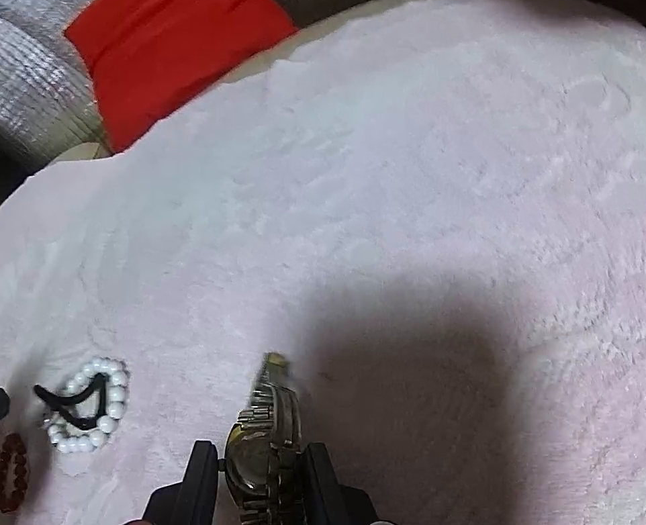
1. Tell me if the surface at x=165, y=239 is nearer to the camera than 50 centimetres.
Yes
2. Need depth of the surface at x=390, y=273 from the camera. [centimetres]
About 16.6 centimetres
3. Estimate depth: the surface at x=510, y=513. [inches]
About 3.6 inches
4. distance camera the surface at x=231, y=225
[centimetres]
About 24.2 centimetres
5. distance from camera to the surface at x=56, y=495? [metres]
About 0.171 metres
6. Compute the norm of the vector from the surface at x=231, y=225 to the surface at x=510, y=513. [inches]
About 8.1 inches
